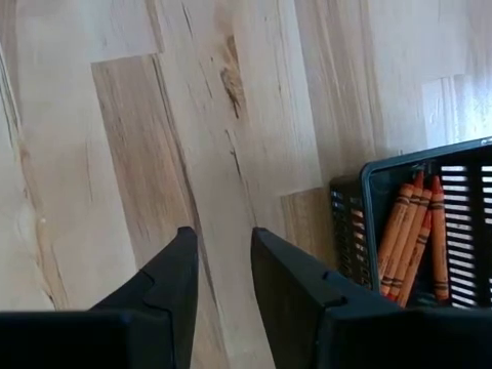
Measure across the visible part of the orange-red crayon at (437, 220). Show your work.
Actual span ~ 9.3 cm
Edges: (435, 176), (442, 300)
Apparent span = sqrt((442 - 435)**2 + (300 - 176)**2) = 124 px
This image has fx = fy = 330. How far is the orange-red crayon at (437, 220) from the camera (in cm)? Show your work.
Depth = focal length * actual span / apparent span = 330 * 9.3 / 124 = 24.8 cm
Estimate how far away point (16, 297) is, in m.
0.193
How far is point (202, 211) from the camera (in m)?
0.211
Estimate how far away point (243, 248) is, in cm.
21.9
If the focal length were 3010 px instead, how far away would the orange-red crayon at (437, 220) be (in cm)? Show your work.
Depth = focal length * actual span / apparent span = 3010 * 9.3 / 124 = 225.8 cm
